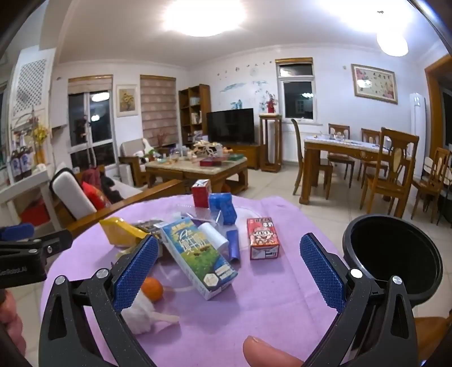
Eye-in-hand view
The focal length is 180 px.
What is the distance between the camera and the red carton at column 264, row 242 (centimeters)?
About 25.2 centimeters.
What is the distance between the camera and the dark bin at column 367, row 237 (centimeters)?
About 32.1 centimeters.
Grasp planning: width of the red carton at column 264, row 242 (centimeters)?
About 4.6 centimeters.
